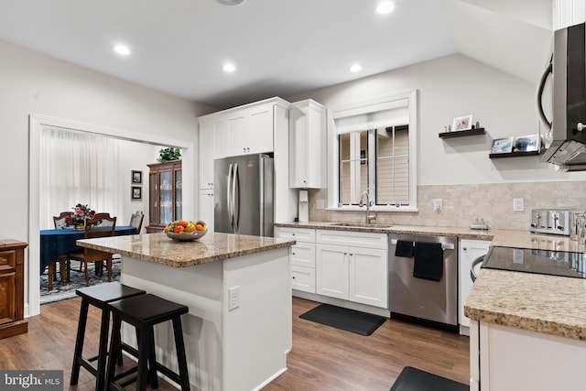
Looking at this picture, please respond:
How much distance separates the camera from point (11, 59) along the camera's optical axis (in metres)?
3.06

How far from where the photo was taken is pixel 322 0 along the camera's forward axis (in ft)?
7.81

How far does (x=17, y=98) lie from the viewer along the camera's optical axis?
3094 mm

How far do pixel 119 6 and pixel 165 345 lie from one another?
8.44 feet

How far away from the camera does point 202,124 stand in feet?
15.6

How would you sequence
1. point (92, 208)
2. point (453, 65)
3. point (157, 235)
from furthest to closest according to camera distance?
point (92, 208)
point (453, 65)
point (157, 235)

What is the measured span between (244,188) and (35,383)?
2552 mm

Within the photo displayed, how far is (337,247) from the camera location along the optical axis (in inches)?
134

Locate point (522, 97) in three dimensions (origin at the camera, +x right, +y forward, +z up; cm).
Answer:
(216, 293, 92)

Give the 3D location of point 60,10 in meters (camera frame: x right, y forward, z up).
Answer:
(-1.86, 2.50, 1.49)

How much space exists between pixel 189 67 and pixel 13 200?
2.24 m

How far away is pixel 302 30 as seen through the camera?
2812 mm

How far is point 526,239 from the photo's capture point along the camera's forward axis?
2176 mm

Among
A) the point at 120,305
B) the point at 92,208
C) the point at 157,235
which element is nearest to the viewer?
the point at 120,305

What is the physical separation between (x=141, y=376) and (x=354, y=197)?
3111 mm

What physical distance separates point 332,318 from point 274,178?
178cm

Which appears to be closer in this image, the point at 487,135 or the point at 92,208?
the point at 487,135

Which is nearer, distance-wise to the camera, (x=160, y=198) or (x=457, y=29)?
(x=457, y=29)

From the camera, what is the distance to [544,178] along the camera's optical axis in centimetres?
280

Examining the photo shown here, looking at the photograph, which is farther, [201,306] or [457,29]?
[457,29]

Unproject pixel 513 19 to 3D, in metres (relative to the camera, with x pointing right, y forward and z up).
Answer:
(1.44, 2.04, 1.15)

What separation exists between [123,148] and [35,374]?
5.51 meters

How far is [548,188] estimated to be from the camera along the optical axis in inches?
109
